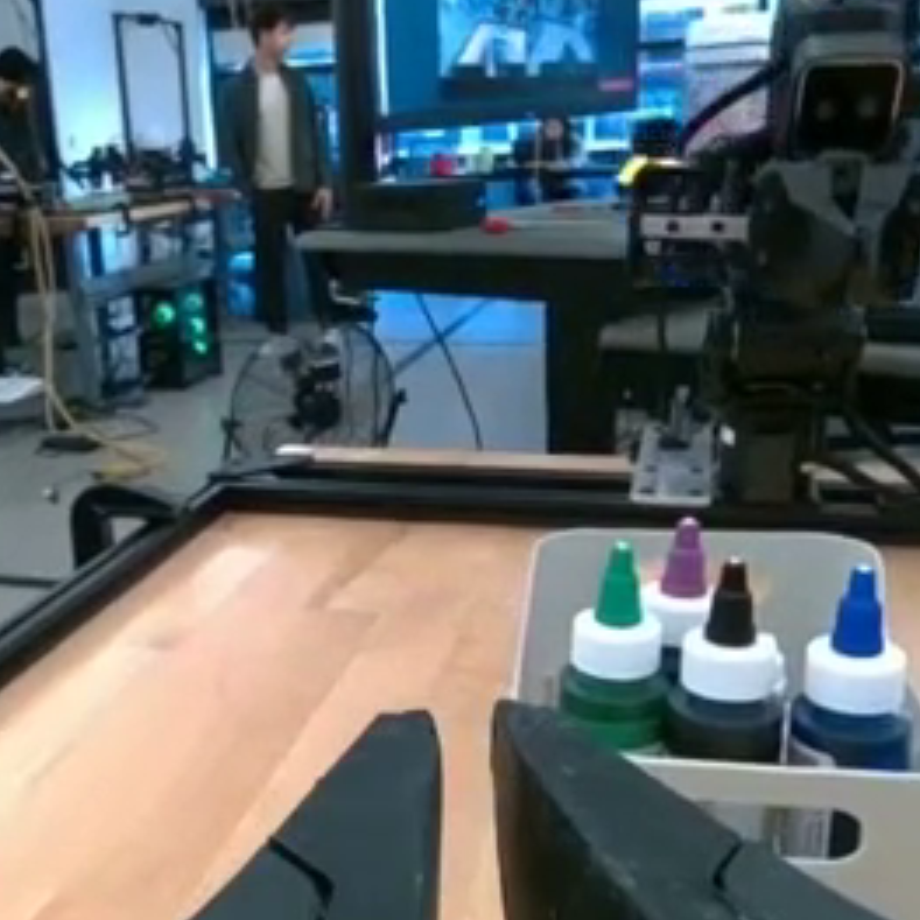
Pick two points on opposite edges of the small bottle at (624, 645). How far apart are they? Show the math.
Real size ~ 2.7 cm
Edge pixels: (571, 645), (659, 645)
Apparent size = 659 - 571 = 88 px
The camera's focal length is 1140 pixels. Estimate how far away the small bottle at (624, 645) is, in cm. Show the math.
Depth = focal length * real size / apparent size = 1140 * 2.7 / 88 = 35.0 cm
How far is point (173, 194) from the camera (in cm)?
492.4
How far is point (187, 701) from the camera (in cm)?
54.7
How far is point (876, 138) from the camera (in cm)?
51.8
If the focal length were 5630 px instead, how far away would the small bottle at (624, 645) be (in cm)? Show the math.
Depth = focal length * real size / apparent size = 5630 * 2.7 / 88 = 172.7 cm
